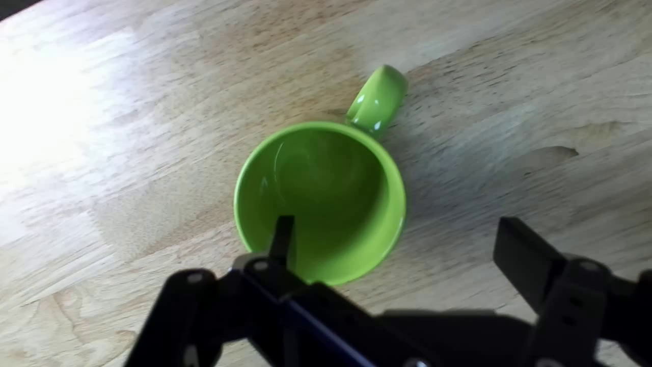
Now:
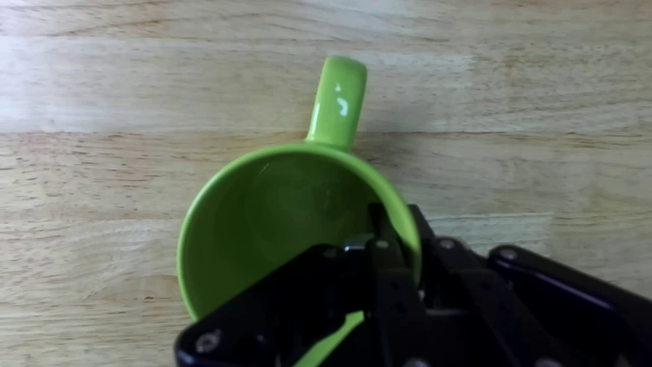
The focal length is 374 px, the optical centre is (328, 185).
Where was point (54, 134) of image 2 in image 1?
[426, 65]
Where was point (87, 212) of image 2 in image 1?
[465, 119]
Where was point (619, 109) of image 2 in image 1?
out of view
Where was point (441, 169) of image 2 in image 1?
out of view
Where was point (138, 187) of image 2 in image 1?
[500, 82]
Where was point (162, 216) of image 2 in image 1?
[524, 100]
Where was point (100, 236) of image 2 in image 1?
[478, 135]
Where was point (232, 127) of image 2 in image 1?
out of view
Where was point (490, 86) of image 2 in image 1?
out of view
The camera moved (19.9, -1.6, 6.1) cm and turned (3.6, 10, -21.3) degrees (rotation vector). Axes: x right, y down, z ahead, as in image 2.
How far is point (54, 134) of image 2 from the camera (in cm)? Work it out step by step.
Match in image 1: (426, 65)
Lens distortion: small
Without the rotation = (426, 65) rotated by (-3.6, -10, 21.3) degrees = (389, 124)
Shift in x = 389 - 54 = 335 px
Pixels from centre = 389 - 328 = 61 px
Depth = (focal length * move right - pixels from centre * move ahead) / shift = (374 * 19.9 - 61 * 6.1) / 335 = (7442.6 - 372.1) / 335 = 7070.5 / 335 = 21.1 cm
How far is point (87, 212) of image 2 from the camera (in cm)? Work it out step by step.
Match in image 1: (465, 119)
Lens distortion: small
Without the rotation = (465, 119) rotated by (-3.6, -10, 21.3) degrees = (405, 185)
Shift in x = 405 - 87 = 318 px
Pixels from centre = 405 - 328 = 77 px
Depth = (focal length * move right - pixels from centre * move ahead) / shift = (374 * 19.9 - 77 * 6.1) / 318 = (7442.6 - 469.7) / 318 = 6972.9 / 318 = 21.9 cm
